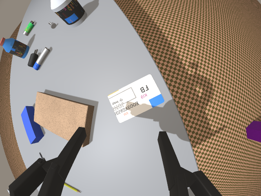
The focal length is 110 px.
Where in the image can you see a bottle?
(69, 12)

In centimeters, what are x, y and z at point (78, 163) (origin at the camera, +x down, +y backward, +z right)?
(14.6, -20.0, -11.7)

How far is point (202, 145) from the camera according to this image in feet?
2.816

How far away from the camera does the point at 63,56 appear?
0.232 metres

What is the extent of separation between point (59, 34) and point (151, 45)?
0.954m

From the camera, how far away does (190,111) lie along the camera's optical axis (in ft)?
3.002

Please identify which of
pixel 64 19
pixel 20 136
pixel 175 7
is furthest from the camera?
pixel 175 7

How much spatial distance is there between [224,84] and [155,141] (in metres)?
1.168

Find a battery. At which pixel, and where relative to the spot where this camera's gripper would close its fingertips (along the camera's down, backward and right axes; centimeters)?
[41, 58], offset (-15.0, -12.3, -24.3)

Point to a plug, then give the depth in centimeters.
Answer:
[33,58], 23.6 centimeters

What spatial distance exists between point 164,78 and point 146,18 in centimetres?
77.1

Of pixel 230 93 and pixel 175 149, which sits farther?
pixel 230 93

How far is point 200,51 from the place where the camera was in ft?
3.070

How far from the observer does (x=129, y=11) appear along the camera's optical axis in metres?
1.128

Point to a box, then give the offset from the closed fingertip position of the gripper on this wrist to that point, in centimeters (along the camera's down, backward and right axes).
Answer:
(62, 115), offset (-0.3, -7.9, -12.2)

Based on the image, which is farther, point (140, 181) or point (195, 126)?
point (195, 126)

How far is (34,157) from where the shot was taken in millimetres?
232

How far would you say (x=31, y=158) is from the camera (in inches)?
9.29

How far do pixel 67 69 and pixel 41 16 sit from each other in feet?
1.418

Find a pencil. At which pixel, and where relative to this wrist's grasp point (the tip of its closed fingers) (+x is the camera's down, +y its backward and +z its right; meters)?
(71,188), offset (0.194, -0.084, -0.141)

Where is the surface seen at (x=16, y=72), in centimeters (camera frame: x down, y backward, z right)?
(-11.1, -29.1, -48.8)

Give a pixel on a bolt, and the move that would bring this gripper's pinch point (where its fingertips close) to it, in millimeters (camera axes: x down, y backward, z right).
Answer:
(52, 25), offset (-271, -135, -241)

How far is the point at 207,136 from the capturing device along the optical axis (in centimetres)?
85.6
